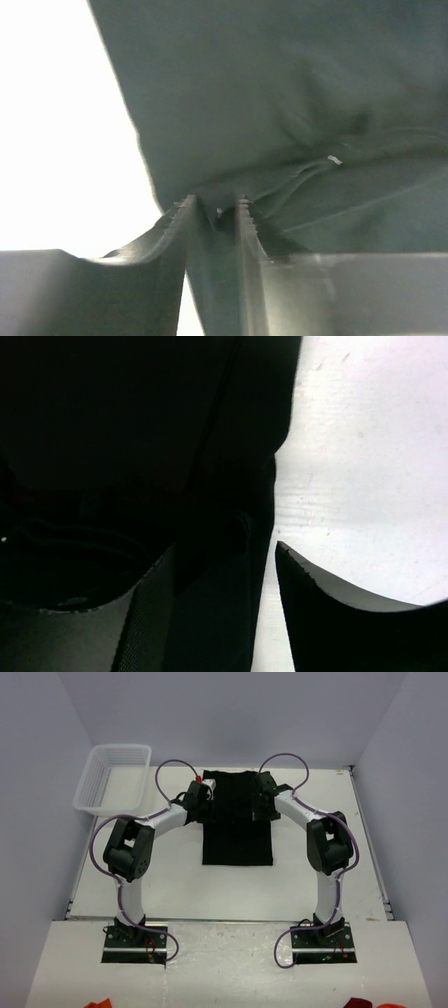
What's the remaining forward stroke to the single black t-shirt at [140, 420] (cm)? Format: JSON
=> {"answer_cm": 4.8}
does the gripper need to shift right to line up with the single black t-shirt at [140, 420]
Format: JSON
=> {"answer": false}
